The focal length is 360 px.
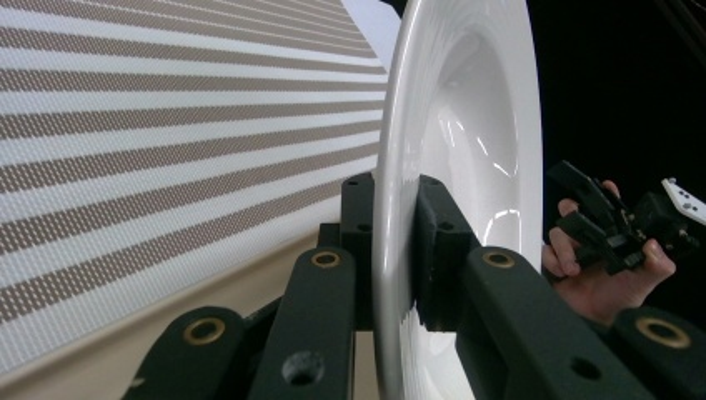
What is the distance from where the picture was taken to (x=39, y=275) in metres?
0.129

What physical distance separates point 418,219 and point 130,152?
0.148 m

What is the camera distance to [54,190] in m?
0.144

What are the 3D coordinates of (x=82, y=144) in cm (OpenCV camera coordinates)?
(-12.0, -2.5, 15.9)

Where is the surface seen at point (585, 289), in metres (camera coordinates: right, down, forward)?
(0.275, 0.105, 0.425)

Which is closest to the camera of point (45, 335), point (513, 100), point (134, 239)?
point (45, 335)

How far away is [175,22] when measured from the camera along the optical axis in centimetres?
23.3

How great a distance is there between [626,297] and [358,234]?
1.465 feet

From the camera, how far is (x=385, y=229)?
0.078 metres

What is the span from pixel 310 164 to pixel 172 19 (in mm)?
129

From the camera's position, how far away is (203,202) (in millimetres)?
187

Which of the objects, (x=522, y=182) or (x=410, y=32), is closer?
(x=410, y=32)

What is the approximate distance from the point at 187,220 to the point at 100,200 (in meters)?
0.036

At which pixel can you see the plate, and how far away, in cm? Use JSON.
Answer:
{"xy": [470, 125], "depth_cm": 18.9}

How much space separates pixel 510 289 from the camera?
2.61 inches

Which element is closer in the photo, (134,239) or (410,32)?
(410,32)

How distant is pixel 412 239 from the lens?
93 mm

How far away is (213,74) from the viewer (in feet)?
0.768
